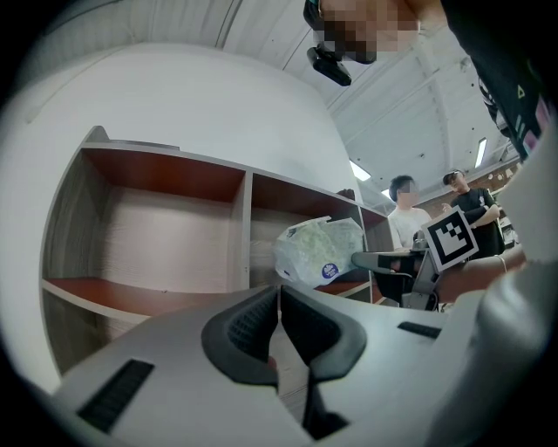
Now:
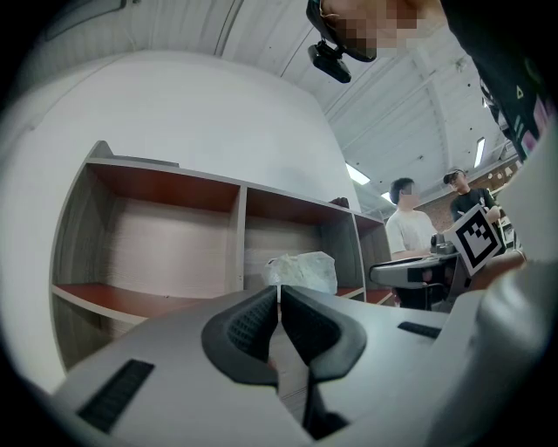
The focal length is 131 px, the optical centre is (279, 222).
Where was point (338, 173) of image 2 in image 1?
[341, 166]
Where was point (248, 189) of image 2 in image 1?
[254, 174]
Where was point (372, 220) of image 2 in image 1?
[377, 214]
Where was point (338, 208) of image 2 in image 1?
[345, 199]
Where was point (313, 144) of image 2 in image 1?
[316, 137]
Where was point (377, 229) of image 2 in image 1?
[380, 224]
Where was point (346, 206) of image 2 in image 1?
[352, 198]
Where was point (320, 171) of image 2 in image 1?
[324, 164]
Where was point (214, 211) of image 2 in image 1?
[215, 201]
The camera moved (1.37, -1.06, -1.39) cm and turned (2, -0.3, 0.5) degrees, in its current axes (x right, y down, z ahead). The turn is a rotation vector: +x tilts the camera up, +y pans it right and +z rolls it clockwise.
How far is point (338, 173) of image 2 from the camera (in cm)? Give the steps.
Same point in image 1: (341, 166)
Lens distortion: too large to triangulate
Depth ≈ 67.5 cm
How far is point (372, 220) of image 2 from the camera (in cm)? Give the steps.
Same point in image 1: (377, 214)
Lens distortion: too large to triangulate
Depth ≈ 42.0 cm
